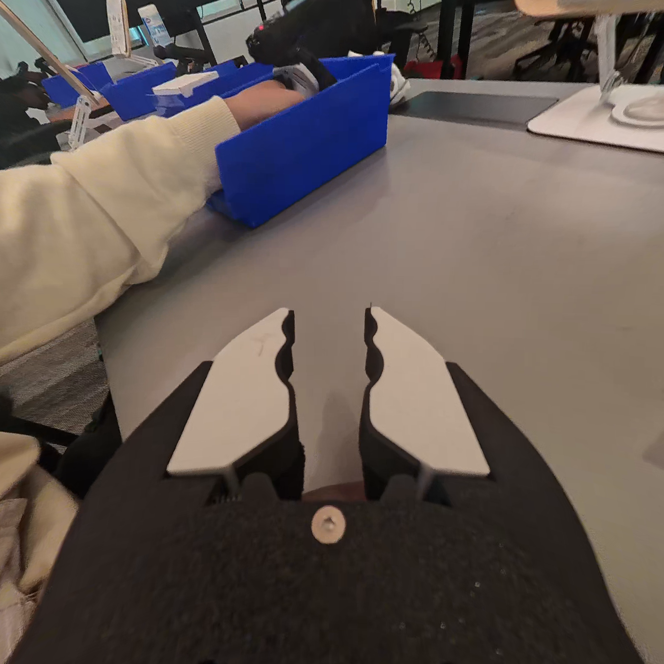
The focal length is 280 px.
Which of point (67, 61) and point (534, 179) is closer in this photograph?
point (534, 179)

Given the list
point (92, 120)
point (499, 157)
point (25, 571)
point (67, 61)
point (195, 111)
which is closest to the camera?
point (25, 571)

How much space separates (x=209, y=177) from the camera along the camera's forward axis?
0.31 metres

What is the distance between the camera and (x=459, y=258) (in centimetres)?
26.0

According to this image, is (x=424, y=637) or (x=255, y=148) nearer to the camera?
(x=424, y=637)

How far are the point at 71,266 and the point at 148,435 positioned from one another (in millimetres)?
292

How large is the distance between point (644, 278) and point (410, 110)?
489mm

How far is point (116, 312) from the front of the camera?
317 millimetres

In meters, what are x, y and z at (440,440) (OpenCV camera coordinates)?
(0.026, 0.026, 0.068)

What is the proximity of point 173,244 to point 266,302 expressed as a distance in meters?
0.21

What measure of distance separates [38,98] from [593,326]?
2471 millimetres

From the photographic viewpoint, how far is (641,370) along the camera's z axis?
0.559 ft

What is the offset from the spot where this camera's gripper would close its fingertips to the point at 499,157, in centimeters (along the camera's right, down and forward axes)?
(21.3, -21.2, 21.0)

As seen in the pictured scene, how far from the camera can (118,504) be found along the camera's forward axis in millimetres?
55

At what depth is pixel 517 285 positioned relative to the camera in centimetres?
22.8

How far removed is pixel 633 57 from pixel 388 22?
1.79m

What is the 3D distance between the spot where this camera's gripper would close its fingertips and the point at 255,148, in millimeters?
260

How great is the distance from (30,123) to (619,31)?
3157mm

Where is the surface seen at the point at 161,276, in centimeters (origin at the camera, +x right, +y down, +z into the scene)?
(-21.1, -6.9, 34.4)

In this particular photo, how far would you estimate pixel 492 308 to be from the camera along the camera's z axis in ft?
0.72

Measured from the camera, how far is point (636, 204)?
25.6cm

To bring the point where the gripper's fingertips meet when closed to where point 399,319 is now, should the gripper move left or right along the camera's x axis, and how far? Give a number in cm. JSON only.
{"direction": "right", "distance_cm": 5.7}

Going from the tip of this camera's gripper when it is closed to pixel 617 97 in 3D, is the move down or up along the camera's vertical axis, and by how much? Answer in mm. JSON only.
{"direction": "up", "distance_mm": 301}

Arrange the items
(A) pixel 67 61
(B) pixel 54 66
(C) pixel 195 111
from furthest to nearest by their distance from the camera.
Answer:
(A) pixel 67 61, (B) pixel 54 66, (C) pixel 195 111

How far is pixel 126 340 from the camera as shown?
284 mm

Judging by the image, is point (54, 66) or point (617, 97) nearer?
point (617, 97)

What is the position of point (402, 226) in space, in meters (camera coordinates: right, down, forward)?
(0.078, -0.117, 0.308)
